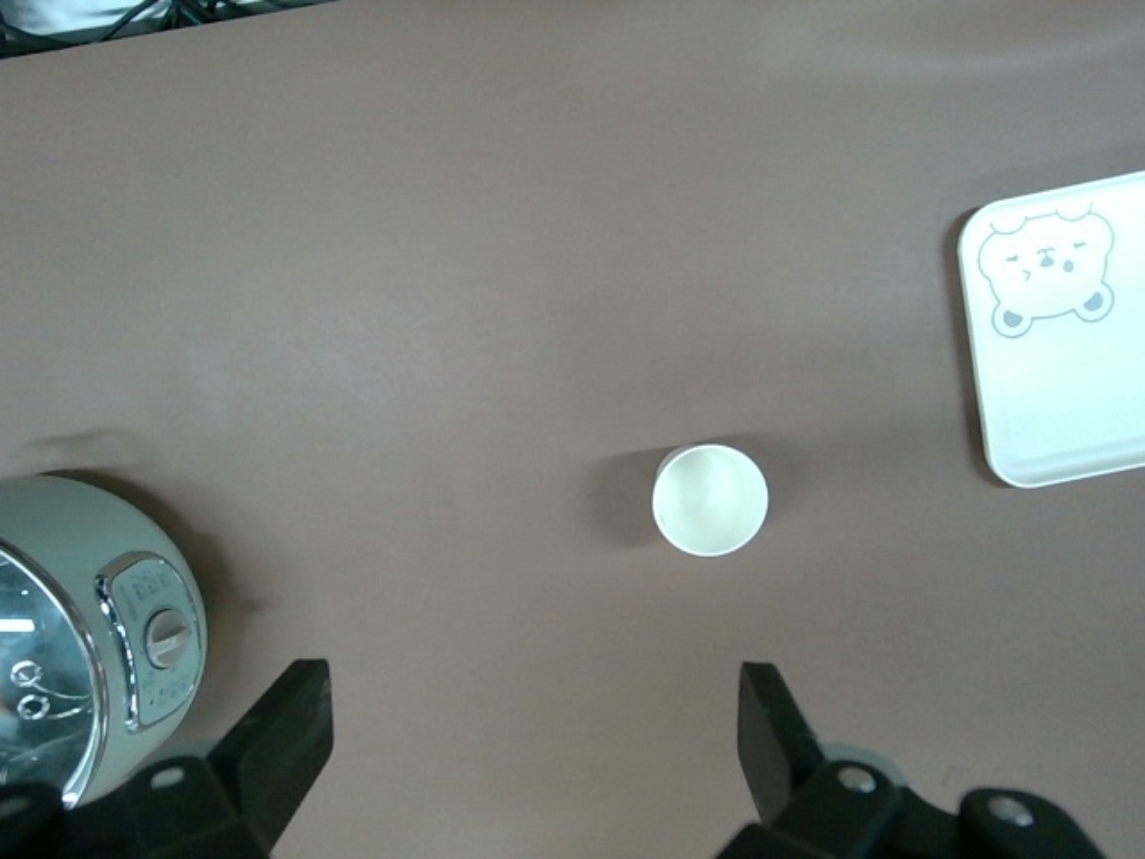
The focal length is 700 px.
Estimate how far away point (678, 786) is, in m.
0.578
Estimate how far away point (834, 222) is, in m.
0.527
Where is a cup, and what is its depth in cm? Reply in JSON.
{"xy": [709, 493], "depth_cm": 50.1}
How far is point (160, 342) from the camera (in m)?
0.544
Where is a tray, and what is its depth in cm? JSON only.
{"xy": [1051, 260], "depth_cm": 52.4}
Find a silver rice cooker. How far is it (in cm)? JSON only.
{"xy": [101, 603], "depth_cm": 44.6}
